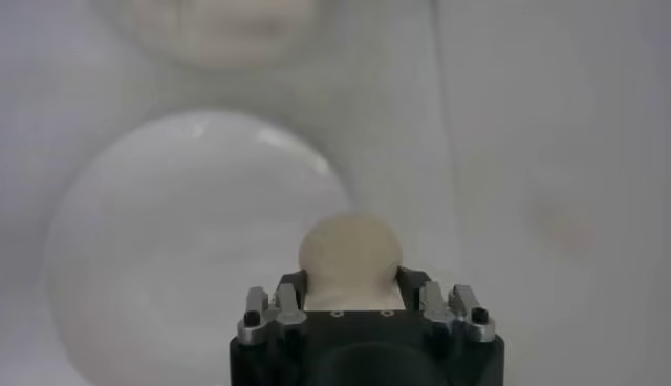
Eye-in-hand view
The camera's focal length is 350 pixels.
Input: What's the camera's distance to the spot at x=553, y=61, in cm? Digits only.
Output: 38.9
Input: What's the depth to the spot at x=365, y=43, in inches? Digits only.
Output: 19.1
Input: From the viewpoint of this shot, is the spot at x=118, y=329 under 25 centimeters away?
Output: no
